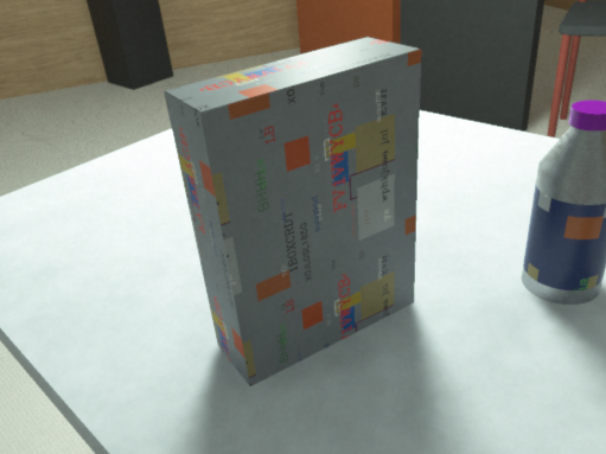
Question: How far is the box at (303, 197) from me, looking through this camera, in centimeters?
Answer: 39 centimetres

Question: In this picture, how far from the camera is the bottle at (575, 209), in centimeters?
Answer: 44 centimetres

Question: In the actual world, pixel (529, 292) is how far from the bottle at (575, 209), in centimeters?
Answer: 10 centimetres

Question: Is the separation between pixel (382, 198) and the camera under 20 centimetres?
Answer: no

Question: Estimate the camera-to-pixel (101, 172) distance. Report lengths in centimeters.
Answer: 81 centimetres

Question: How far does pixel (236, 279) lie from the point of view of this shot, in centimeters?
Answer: 38 centimetres

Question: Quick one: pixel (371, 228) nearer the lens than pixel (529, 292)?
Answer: yes

